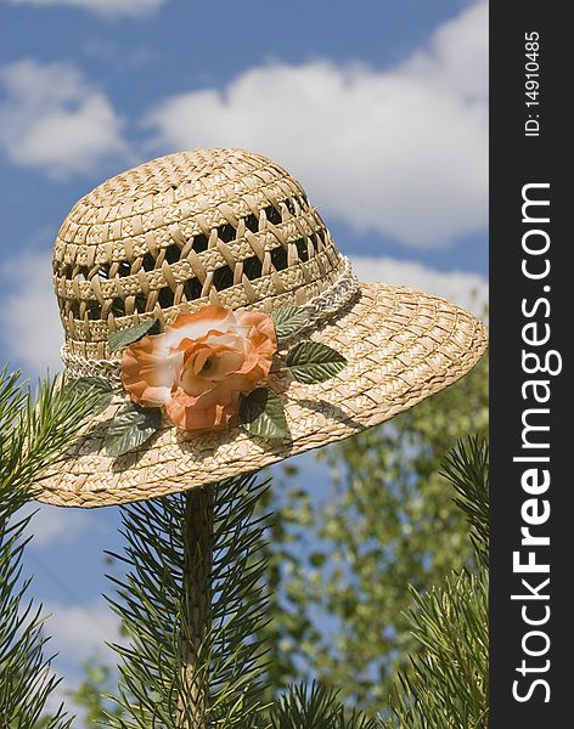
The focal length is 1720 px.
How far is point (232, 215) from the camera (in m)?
1.07
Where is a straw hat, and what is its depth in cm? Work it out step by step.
Position in the image: (234, 266)
Edges: (58, 299), (485, 343)
Size in pixels = √((485 - 58)² + (343 - 299)²) = 429 px
Real size ≈ 26.8 cm
Depth = focal length · real size / size in pixels = 1720 · 26.8 / 429 = 107.4 cm
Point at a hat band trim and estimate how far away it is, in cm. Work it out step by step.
Position in the image: (315, 320)
Edges: (65, 373), (359, 290)
Size in pixels = √((359 - 65)² + (373 - 290)²) = 305 px
Real size ≈ 19.6 cm
Depth = focal length · real size / size in pixels = 1720 · 19.6 / 305 = 110.5 cm
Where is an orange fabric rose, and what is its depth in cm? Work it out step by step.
Position in the image: (201, 365)
Edges: (130, 394), (275, 335)
Size in pixels = √((275 - 130)² + (394 - 335)²) = 157 px
Real size ≈ 9.4 cm
Depth = focal length · real size / size in pixels = 1720 · 9.4 / 157 = 103.0 cm
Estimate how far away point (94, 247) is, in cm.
108.2
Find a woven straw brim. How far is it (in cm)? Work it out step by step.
Position in the image: (318, 414)
Edges: (48, 502), (482, 323)
Size in pixels = √((482 - 48)² + (502 - 323)²) = 469 px
Real size ≈ 28.8 cm
Depth = focal length · real size / size in pixels = 1720 · 28.8 / 469 = 105.6 cm
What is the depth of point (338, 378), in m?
1.06
